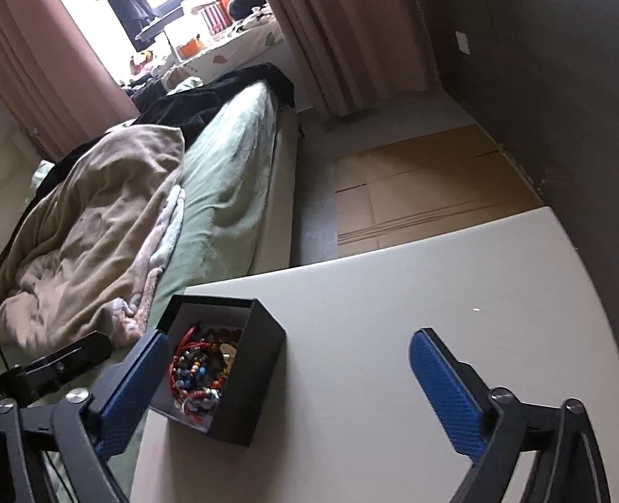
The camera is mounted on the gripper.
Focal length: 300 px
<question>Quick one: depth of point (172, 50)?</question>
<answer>The depth is 132 cm.</answer>
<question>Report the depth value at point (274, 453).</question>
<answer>Roughly 20 cm from the viewpoint.</answer>
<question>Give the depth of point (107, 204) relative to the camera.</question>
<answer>Looks like 50 cm.</answer>
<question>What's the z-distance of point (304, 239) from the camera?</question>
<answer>Close to 102 cm.</answer>
